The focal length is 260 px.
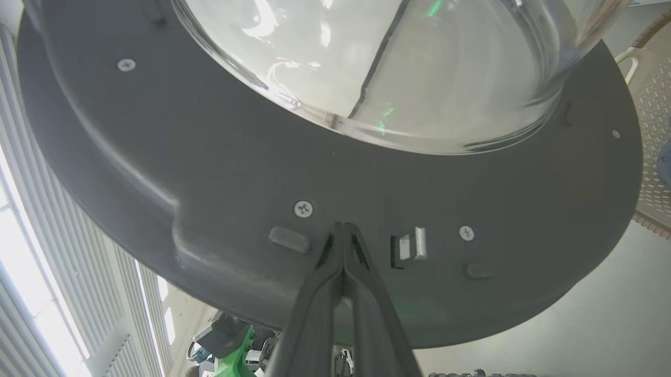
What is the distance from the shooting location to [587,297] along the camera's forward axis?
1.313 ft

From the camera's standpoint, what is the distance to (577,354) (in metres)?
0.396

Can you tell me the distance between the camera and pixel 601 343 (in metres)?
0.369

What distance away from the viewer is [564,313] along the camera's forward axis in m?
0.430

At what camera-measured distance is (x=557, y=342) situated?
1.415 ft

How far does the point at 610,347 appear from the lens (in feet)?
1.168

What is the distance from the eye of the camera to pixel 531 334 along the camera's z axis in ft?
1.564

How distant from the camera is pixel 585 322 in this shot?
39.5 cm
